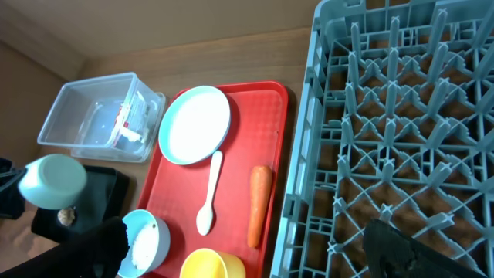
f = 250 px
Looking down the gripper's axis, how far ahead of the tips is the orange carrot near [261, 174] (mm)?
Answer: 276 mm
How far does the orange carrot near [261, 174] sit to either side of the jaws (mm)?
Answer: Right 25 mm
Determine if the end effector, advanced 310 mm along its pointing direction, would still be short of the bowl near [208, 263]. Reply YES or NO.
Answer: NO
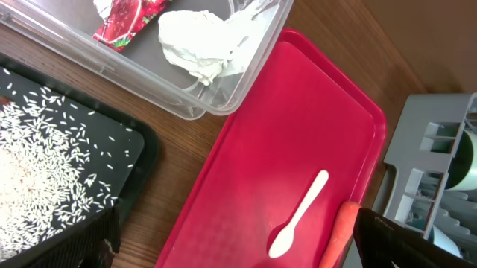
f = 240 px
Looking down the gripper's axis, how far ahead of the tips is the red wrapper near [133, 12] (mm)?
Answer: 204 mm
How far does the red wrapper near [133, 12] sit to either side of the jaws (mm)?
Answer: Left 108 mm
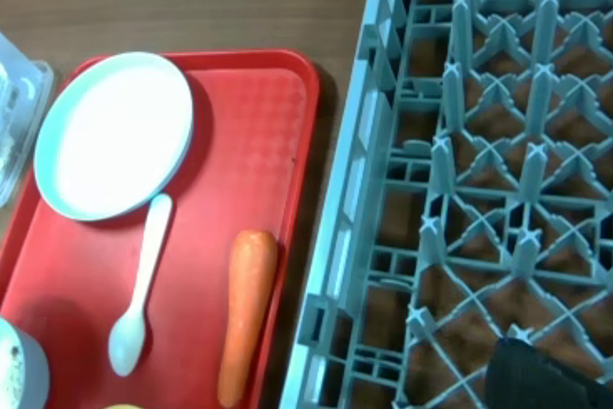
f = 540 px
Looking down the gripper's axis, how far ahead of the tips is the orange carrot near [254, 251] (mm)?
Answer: 274 mm
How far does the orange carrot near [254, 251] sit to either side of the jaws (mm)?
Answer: Right 18 mm
